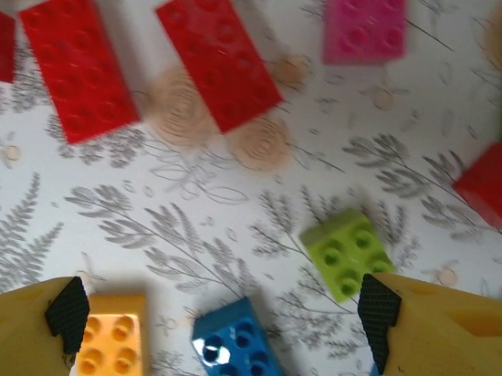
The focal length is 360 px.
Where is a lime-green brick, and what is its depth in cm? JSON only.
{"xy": [346, 253], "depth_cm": 16.2}
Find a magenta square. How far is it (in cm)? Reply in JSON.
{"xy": [365, 23], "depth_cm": 15.5}
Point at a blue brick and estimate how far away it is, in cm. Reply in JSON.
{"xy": [231, 340], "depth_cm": 16.8}
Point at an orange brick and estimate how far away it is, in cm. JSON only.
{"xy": [111, 344], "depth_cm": 16.7}
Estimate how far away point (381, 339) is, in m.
0.084
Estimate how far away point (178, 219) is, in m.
0.182
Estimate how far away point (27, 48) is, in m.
0.176
